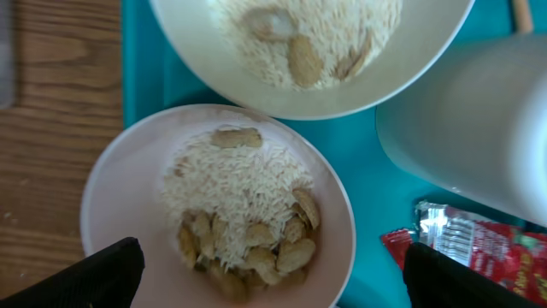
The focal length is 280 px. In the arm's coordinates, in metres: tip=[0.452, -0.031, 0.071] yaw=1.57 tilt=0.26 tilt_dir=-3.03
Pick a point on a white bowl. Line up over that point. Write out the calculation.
White bowl: pixel (122, 209)
Where the gripper would land: (275, 198)
Offset right in the picture ≈ -0.076 m
Offset up in the picture ≈ -0.002 m
Picture right, in the arm's axes = (cos(yaw), sin(yaw)) = (cos(1.57), sin(1.57)) = (0.001, 1.000)
Picture up, in the arm's axes = (-sin(yaw), cos(yaw)) = (-1.000, 0.001)
Move = offset right * picture right + offset up * picture up = -0.076 * (0.001, 1.000) + (-0.002) * (-1.000, 0.001) = (0.002, -0.076) m
New position = tip + move = (0.452, -0.031) + (0.002, -0.076) = (0.454, -0.107) m
Distance to move = sqrt(0.002^2 + (-0.076)^2) = 0.076 m
Lined up before moving (within 0.02 m)? 0.076 >= 0.02, so no
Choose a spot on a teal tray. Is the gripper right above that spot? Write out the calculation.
Teal tray: pixel (162, 85)
Where the gripper would land: (275, 198)
Offset right in the picture ≈ -0.062 m
Offset up in the picture ≈ 0.059 m
Picture right, in the arm's axes = (cos(yaw), sin(yaw)) = (cos(1.57), sin(1.57)) = (0.001, 1.000)
Picture up, in the arm's axes = (-sin(yaw), cos(yaw)) = (-1.000, 0.001)
Move = offset right * picture right + offset up * picture up = -0.062 * (0.001, 1.000) + 0.059 * (-1.000, 0.001) = (-0.059, -0.062) m
New position = tip + move = (0.452, -0.031) + (-0.059, -0.062) = (0.393, -0.093) m
Distance to move = sqrt((-0.059)^2 + (-0.062)^2) = 0.086 m
Lined up (within 0.02 m)? 0.086 >= 0.02, so no
